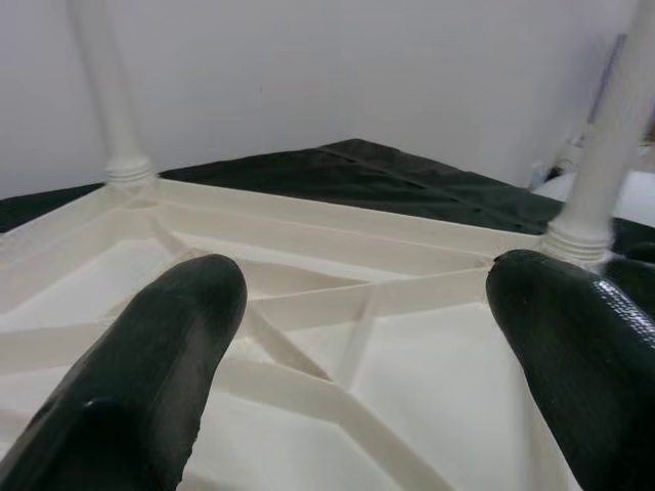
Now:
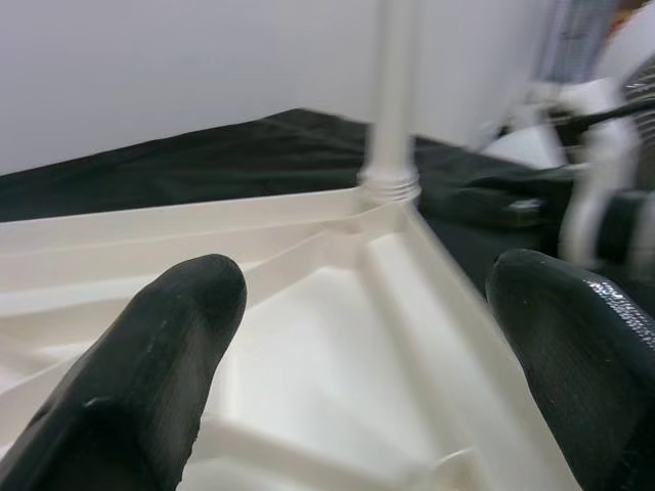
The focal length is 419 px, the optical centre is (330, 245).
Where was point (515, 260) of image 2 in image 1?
on the gripper
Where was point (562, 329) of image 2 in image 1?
on the gripper
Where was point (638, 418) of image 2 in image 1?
on the gripper
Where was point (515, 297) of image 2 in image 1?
on the gripper
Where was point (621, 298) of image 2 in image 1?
on the gripper
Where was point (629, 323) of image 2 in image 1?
on the gripper
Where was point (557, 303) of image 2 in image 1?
on the gripper
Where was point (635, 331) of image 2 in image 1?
on the gripper
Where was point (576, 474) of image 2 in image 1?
on the gripper
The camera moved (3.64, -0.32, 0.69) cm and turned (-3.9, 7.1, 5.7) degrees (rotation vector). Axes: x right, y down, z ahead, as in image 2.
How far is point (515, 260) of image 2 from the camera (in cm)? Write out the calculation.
Match in image 1: it moves with the camera, so can't triangulate
Estimated depth: about 9.1 cm
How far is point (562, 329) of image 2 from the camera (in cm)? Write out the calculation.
Match in image 1: it moves with the camera, so can't triangulate
Estimated depth: about 7.4 cm
